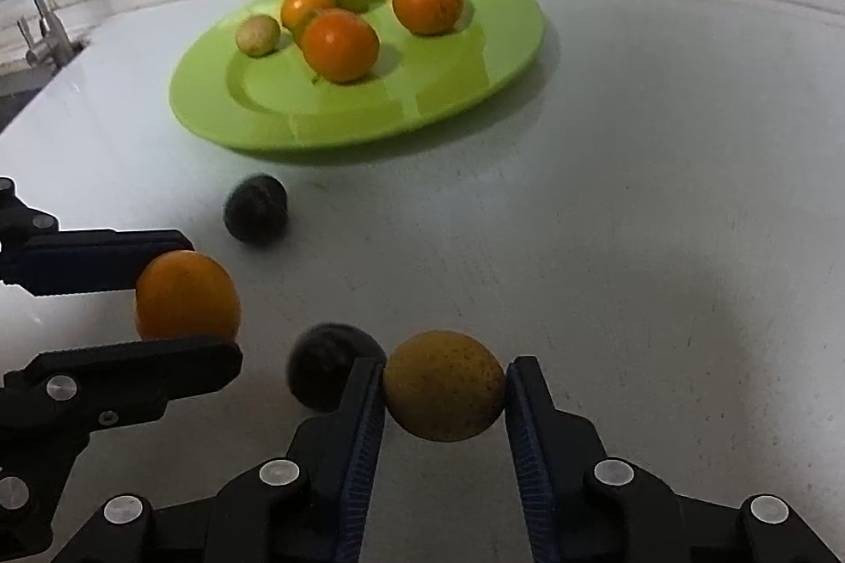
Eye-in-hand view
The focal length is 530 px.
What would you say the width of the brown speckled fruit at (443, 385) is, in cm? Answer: 2.5 centimetres.
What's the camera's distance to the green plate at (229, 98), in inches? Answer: 10.5 inches.
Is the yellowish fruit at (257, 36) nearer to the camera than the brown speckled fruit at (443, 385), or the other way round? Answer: The brown speckled fruit.
